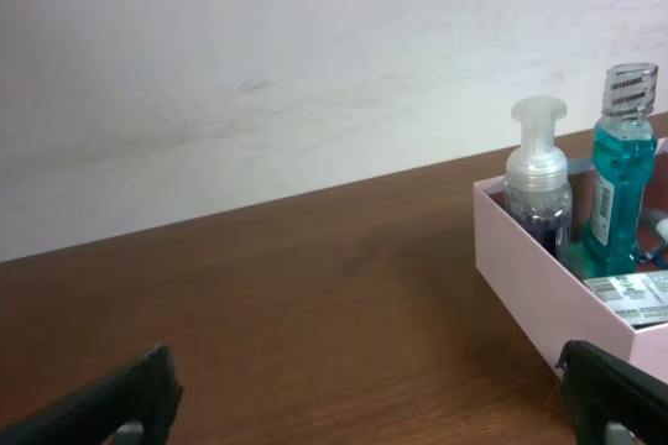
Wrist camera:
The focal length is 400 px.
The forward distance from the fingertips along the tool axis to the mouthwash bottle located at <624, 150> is 8.4 inches.
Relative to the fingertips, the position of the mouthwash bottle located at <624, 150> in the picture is higher.
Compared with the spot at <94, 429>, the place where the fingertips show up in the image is higher.
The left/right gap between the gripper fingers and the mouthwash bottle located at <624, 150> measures 7.2 inches right.
